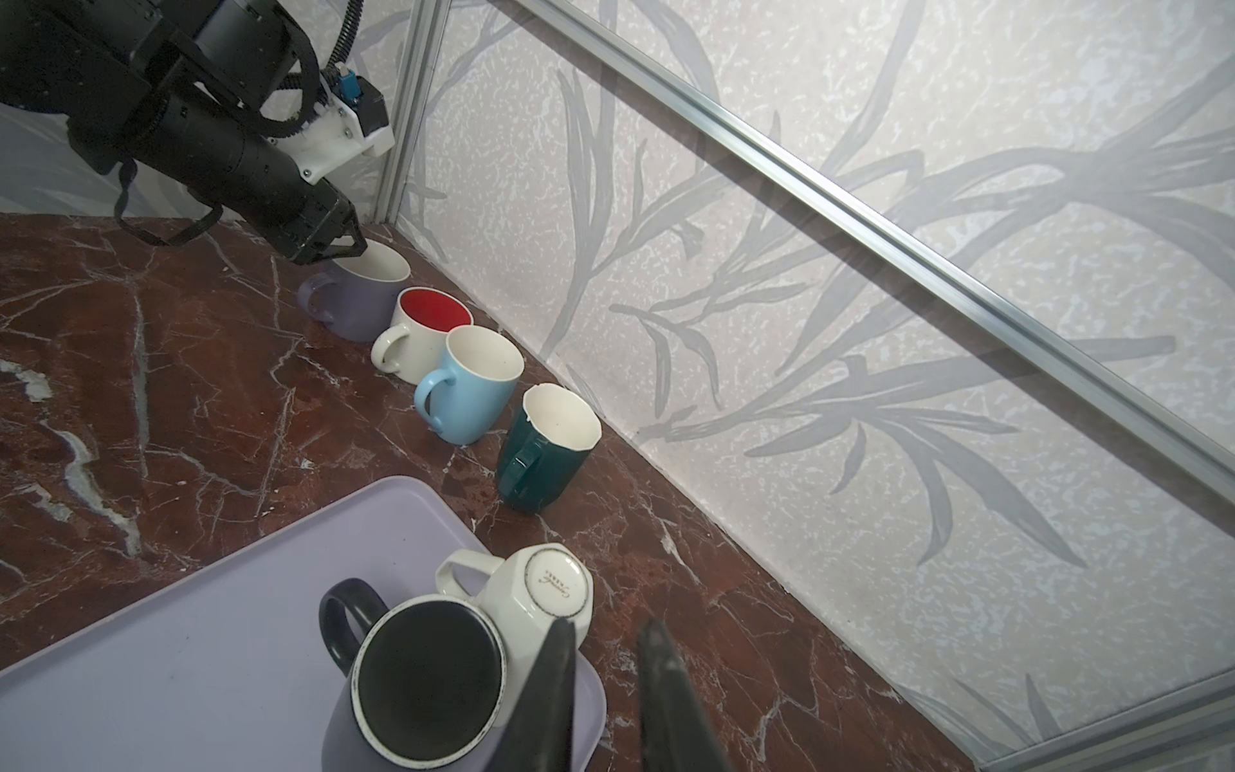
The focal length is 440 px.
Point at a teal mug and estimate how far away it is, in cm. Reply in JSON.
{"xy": [547, 448], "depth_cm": 39.2}
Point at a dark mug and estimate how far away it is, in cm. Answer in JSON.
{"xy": [418, 703], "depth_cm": 21.9}
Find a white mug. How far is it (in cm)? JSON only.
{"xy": [405, 352], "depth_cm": 48.3}
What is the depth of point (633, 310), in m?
0.642
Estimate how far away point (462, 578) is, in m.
0.352
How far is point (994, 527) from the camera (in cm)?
50.3
